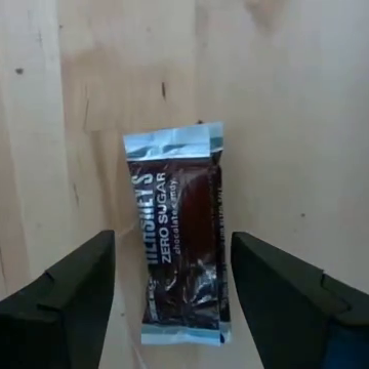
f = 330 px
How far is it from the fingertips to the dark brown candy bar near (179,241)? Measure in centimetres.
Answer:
0.7 cm.
